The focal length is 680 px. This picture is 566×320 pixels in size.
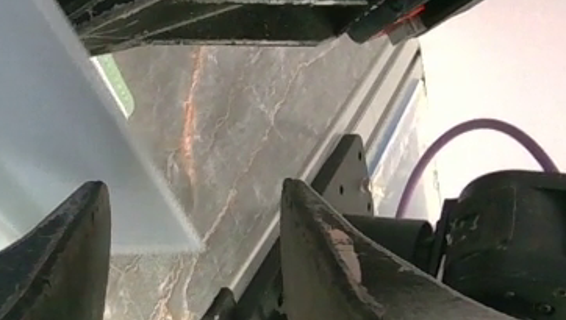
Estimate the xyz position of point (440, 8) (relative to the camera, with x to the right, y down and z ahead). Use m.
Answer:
(0.037, -0.036, 0.165)

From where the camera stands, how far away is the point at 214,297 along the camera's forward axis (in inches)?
11.98

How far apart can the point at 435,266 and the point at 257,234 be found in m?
0.088

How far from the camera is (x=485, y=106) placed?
0.638 meters

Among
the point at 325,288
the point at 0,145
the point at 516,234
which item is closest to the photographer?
the point at 325,288

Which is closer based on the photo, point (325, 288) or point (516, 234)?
point (325, 288)

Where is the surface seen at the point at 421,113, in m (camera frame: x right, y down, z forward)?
(0.121, -0.043, 0.624)

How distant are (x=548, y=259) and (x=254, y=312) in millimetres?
129

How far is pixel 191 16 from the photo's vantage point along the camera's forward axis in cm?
15.9

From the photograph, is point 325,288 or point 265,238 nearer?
point 325,288

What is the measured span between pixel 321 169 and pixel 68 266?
0.317 metres

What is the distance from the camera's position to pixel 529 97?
0.618m

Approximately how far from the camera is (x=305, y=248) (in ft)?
0.389

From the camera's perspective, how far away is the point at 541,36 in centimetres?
58.4

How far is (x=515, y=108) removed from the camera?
630 millimetres

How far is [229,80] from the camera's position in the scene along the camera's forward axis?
0.309 m

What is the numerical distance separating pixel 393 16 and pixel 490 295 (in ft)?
0.591

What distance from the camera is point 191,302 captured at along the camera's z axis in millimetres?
285

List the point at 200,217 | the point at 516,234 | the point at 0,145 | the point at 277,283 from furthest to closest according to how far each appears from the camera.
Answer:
the point at 277,283, the point at 516,234, the point at 200,217, the point at 0,145

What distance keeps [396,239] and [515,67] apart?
0.311 meters

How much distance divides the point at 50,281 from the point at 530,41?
565 mm

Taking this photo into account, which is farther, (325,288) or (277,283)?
(277,283)

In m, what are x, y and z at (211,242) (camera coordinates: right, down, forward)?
(-0.032, 0.036, 0.299)
